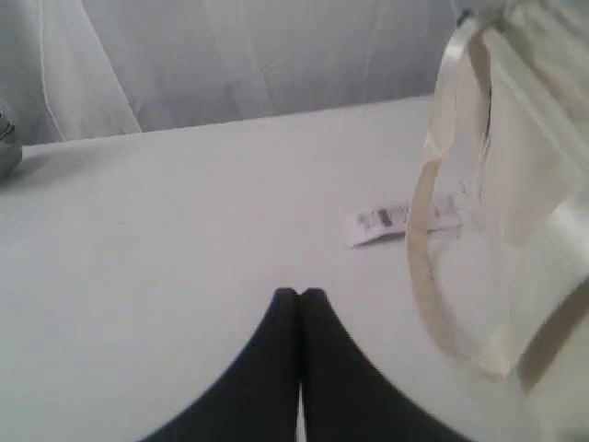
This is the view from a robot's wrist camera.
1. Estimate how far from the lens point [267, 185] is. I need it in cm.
roughly 53 cm
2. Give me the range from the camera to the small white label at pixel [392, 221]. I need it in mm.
roughly 424 mm
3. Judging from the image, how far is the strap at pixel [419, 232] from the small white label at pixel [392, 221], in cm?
roughly 3 cm
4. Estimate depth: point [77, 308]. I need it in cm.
roughly 39 cm
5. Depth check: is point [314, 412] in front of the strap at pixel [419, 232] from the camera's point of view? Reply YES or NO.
YES
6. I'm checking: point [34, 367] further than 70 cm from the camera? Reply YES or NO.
NO
